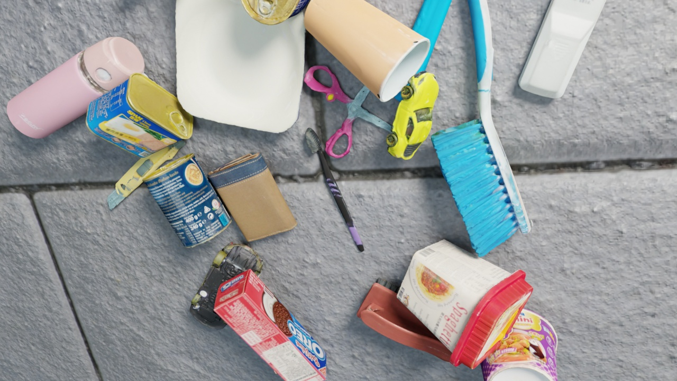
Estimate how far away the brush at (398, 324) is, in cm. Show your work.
Opposite edges: (372, 285), (449, 361)
True size across the view ≈ 14.8 cm
Size in pixels = √((449 - 372)² + (361 - 285)²) = 108 px
Focal length ≈ 490 px
Depth = focal length · true size / size in pixels = 490 · 14.8 / 108 = 67.1 cm
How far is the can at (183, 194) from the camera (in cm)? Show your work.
Opposite edges: (166, 164), (211, 239)
True size across the view ≈ 12.0 cm
Size in pixels = √((211 - 166)² + (239 - 164)²) = 87 px
Depth = focal length · true size / size in pixels = 490 · 12.0 / 87 = 67.6 cm
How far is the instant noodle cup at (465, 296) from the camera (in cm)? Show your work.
Opposite edges: (402, 281), (512, 327)
True size across the view ≈ 14.6 cm
Size in pixels = √((512 - 402)² + (327 - 281)²) = 119 px
Depth = focal length · true size / size in pixels = 490 · 14.6 / 119 = 60.1 cm
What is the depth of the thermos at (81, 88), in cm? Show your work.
Opposite edges: (15, 128), (136, 47)
True size across the view ≈ 19.5 cm
Size in pixels = √((136 - 15)² + (128 - 47)²) = 146 px
Depth = focal length · true size / size in pixels = 490 · 19.5 / 146 = 65.4 cm
